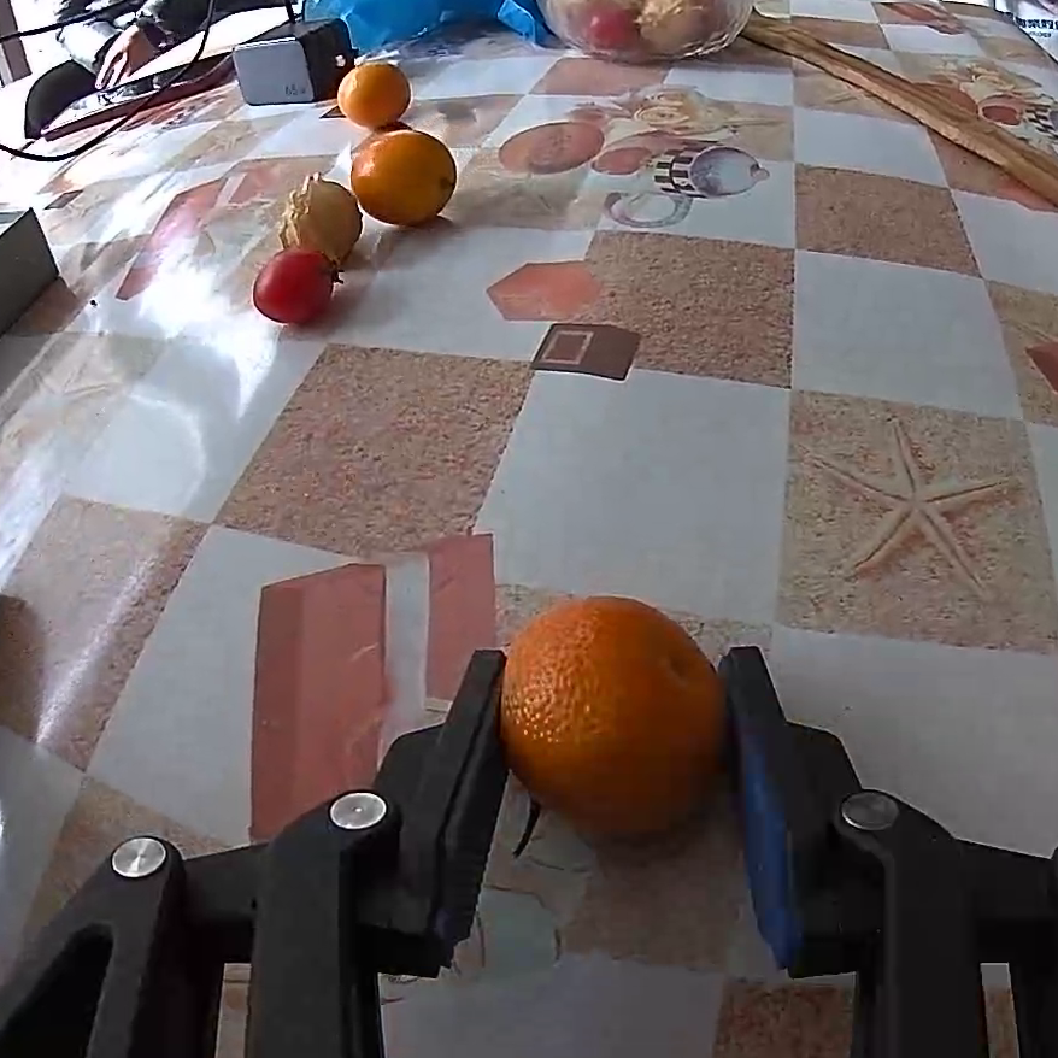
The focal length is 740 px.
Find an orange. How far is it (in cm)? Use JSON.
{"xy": [613, 701], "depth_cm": 9.3}
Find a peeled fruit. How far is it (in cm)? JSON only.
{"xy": [319, 218], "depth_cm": 20.7}
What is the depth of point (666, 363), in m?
0.183
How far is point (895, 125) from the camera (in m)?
0.287
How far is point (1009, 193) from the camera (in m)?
0.248
